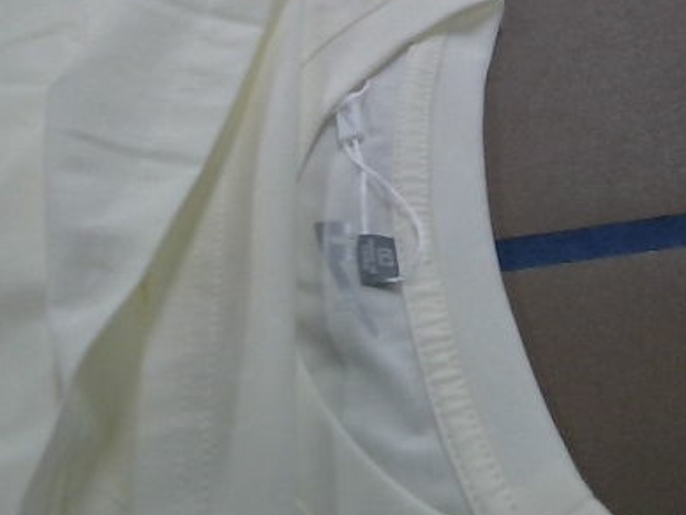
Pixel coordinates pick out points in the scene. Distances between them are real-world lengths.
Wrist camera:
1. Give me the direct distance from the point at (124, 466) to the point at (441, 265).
98 mm.
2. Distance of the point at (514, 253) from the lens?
230 mm.
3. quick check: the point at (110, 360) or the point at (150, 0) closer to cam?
The point at (110, 360).
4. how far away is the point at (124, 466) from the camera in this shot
217 mm.
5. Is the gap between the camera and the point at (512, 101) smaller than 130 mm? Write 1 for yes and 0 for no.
0
